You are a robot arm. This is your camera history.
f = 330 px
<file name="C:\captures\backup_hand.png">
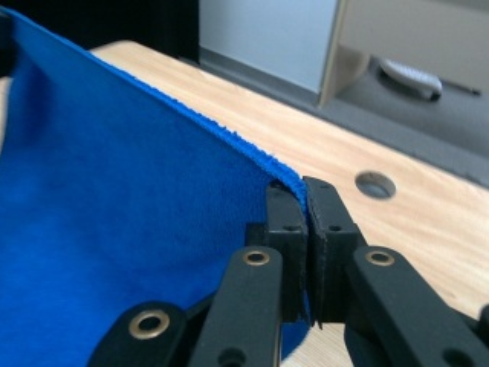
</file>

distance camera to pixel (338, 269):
7.5 cm
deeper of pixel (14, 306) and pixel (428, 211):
pixel (428, 211)
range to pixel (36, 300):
25.0 cm
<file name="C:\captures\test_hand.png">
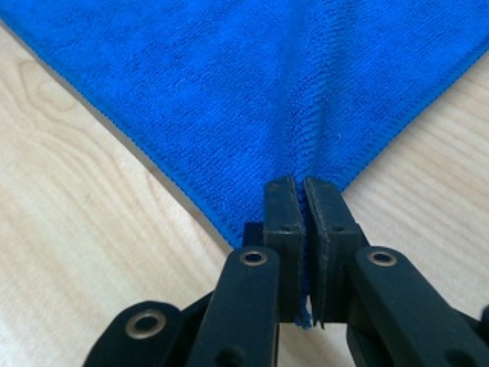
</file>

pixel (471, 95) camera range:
14.0 cm
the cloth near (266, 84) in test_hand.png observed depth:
14.7 cm
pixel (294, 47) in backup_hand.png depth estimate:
155.5 cm
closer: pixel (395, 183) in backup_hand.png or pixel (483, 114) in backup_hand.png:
pixel (395, 183) in backup_hand.png
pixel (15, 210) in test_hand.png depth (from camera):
14.2 cm
